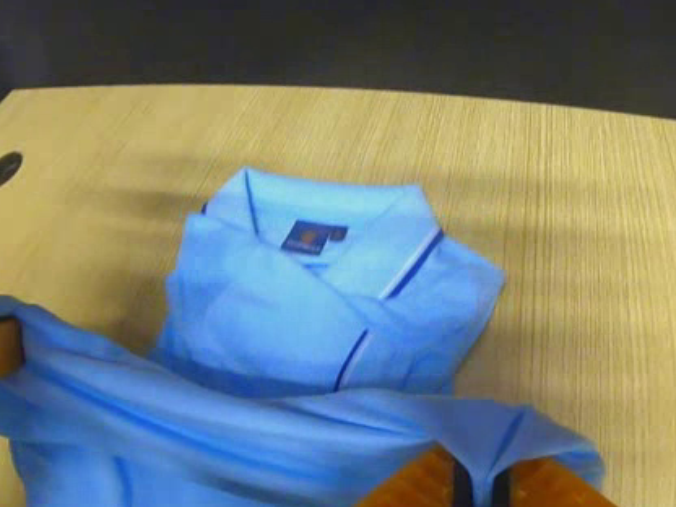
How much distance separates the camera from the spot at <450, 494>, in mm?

113

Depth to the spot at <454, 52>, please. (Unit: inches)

14.7

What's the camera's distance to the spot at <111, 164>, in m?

0.477

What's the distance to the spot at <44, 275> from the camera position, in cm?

42.2

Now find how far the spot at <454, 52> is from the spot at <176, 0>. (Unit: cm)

24.5

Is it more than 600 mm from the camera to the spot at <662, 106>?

No.

